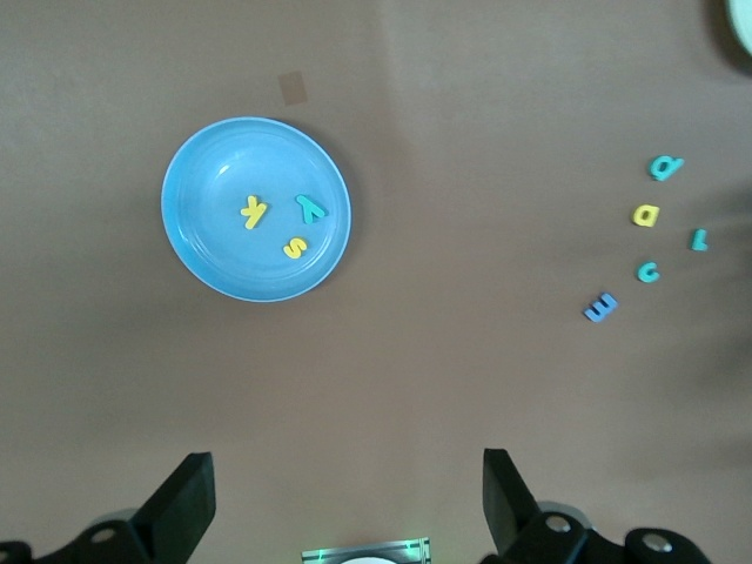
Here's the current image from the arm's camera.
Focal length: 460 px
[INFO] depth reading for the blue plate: 49.6 centimetres.
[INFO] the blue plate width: 19.6 centimetres.
